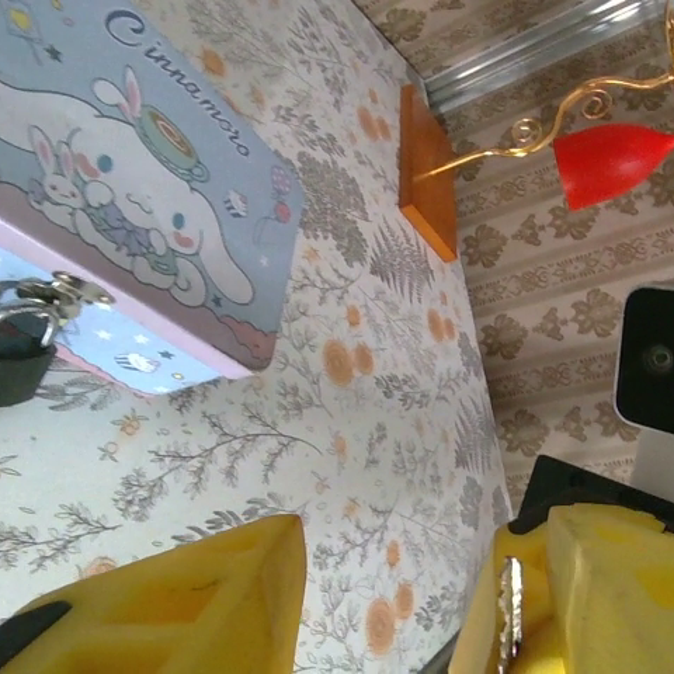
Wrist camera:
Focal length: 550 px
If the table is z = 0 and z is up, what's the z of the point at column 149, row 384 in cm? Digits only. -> 1.7
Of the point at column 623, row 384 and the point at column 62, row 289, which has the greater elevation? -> point at column 623, row 384
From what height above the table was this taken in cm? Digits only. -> 24.8
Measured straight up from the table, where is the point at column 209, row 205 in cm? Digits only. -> 7.5
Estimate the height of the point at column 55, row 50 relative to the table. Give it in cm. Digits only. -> 7.4
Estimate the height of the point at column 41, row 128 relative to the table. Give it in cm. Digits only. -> 7.5
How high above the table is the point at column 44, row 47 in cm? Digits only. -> 7.5
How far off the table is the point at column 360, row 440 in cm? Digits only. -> 0.0
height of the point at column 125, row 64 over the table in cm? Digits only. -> 7.5
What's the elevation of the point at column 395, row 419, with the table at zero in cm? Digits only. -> 0.0
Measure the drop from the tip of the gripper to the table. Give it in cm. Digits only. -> 20.2
